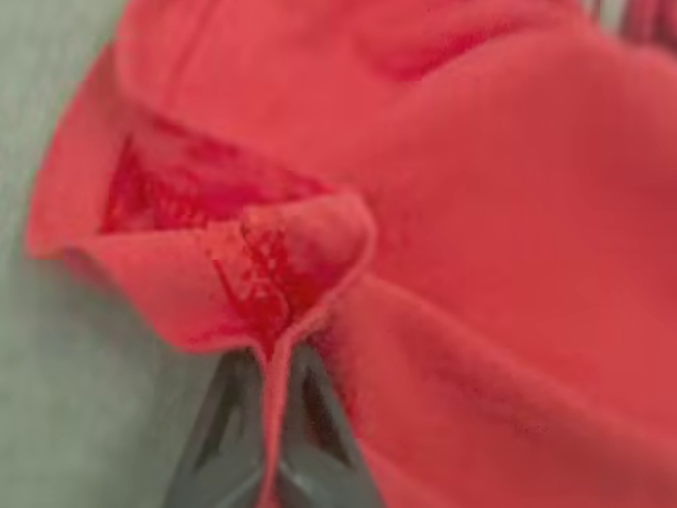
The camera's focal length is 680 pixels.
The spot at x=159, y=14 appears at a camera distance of 0.14 metres.
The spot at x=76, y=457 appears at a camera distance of 0.09 metres.
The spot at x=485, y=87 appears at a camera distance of 0.16 metres.
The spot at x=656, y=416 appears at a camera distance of 0.18 metres.
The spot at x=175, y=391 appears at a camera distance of 0.11 metres.
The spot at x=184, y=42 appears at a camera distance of 0.14 metres.
